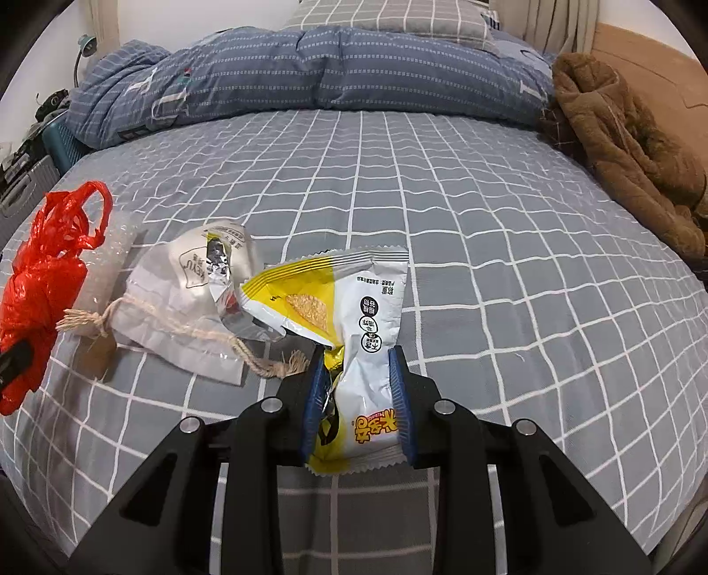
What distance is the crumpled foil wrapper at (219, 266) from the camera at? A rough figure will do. Looking through the camera, the crumpled foil wrapper at (219, 266) is about 10 centimeters away.
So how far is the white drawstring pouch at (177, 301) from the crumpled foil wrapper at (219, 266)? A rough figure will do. A string stretched from the white drawstring pouch at (177, 301) to the crumpled foil wrapper at (219, 266) would measure 7 centimeters.
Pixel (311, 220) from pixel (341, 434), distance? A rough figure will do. distance from pixel (311, 220) to pixel (341, 434) is roughly 19 centimeters
